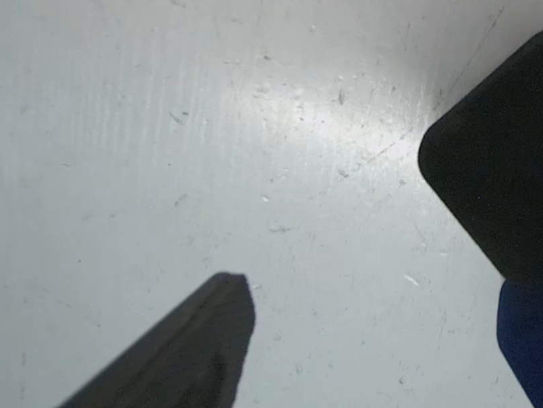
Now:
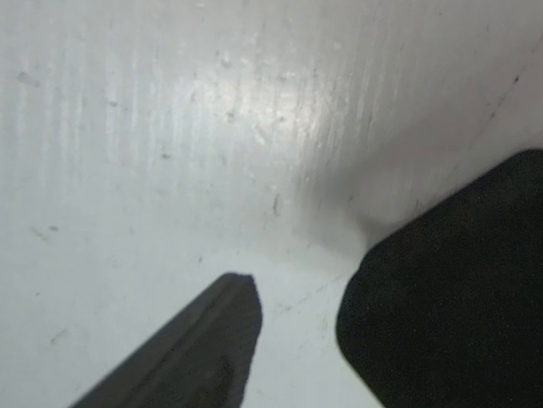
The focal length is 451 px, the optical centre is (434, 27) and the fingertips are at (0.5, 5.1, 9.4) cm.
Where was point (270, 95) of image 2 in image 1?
[341, 10]
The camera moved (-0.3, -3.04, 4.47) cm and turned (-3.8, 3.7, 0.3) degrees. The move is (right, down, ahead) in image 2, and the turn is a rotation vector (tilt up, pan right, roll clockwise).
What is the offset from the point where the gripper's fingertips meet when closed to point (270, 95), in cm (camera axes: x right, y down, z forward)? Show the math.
Match in image 1: (341, 10)
Lens distortion: small
Without the rotation = (341, 10) rotated by (3.8, -3.7, -0.3) degrees = (309, -20)
Disparity in y = -20 − 95 = -115 px
Pixels from centre = -20 − 27 = -47 px
Depth = (focal length × move down − pixels from centre × move ahead) ÷ disparity = (451 × (-3.04) − (-47) × 4.47) ÷ (-115) = (-1371.04 − (-210.09)) ÷ (-115) = -1160.95 ÷ (-115) = 10.1 cm
Right of the camera = (x − centre x) × depth ÷ focal length = (270 − 434) × 10.1 ÷ 451 = -3.7 cm
Down from the camera = (y − centre y) × depth ÷ focal length = (95 − 27) × 10.1 ÷ 451 = 1.5 cm
Offset = (right, down, depth) − fingertips = (-3.7, 1.5, 10.1) − (0.5, 5.1, 9.4) = (-4.2, -3.6, 0.7) cm
Is that point where the fingertips would close? no
